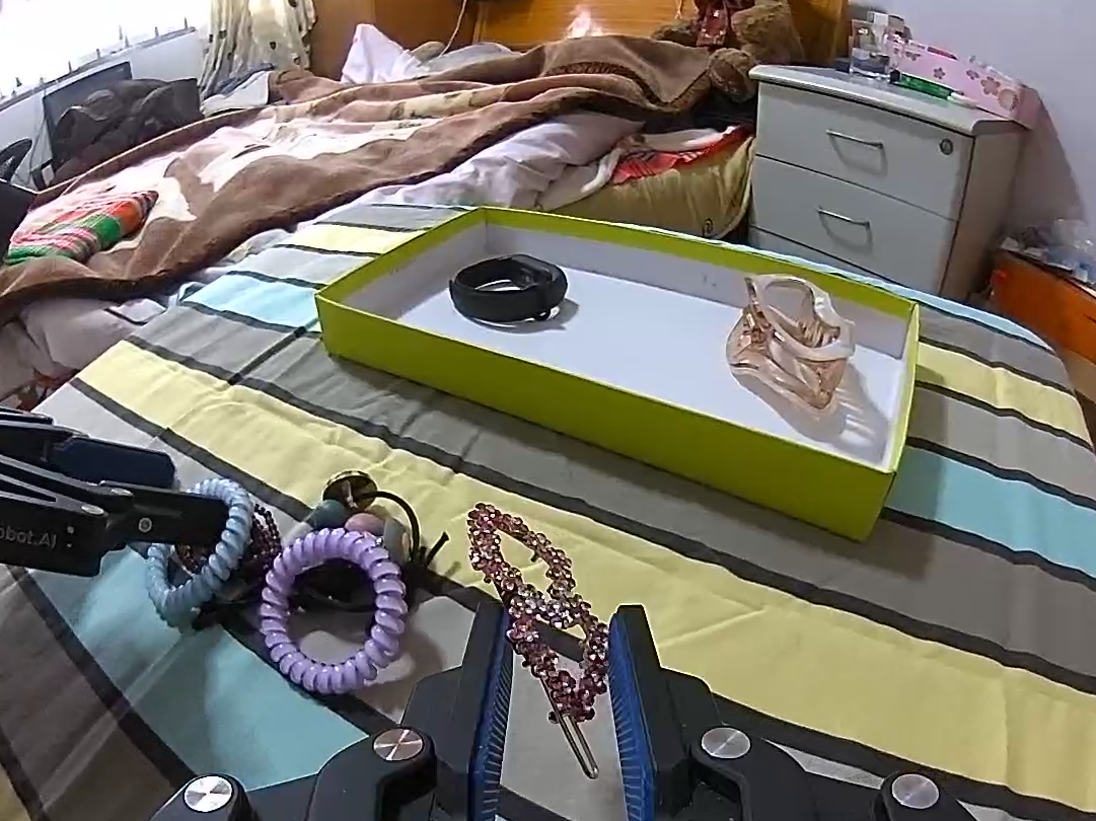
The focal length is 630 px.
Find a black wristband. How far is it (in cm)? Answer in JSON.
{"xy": [538, 289], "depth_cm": 31.3}
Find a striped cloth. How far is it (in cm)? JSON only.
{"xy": [961, 646], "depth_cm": 16.8}
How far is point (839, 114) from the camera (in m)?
0.80
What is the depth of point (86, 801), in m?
0.13
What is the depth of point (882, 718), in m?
0.15
